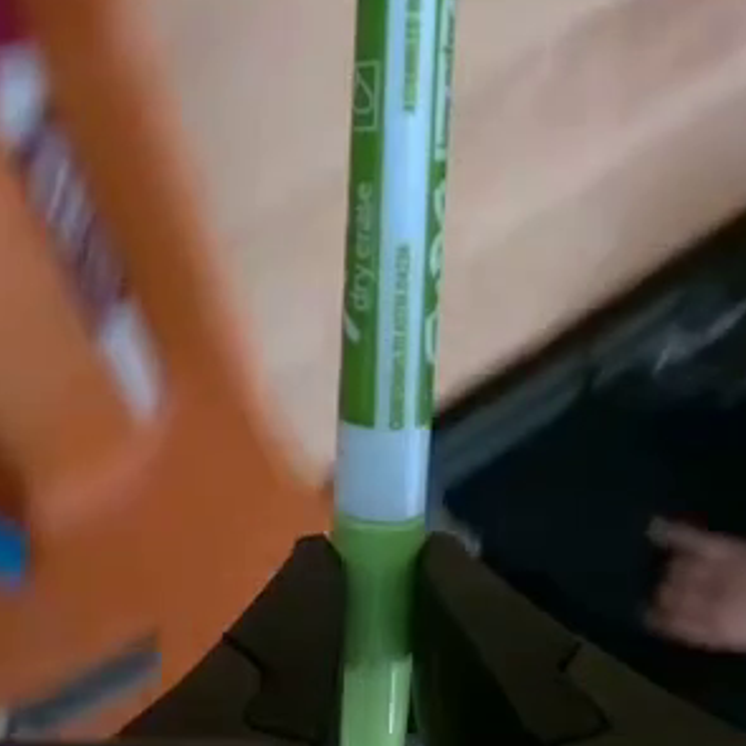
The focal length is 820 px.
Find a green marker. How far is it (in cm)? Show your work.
Position in the image: (390, 269)
Endpoints: (340, 401), (433, 406)
Size in pixels = sqrt((433 - 340)**2 + (406 - 401)**2) = 93 px
Actual size ~ 1.0 cm
Depth = focal length * actual size / size in pixels = 820 * 1.0 / 93 = 8.8 cm
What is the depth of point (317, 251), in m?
0.23
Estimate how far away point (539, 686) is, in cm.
6.4
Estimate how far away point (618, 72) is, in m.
0.25
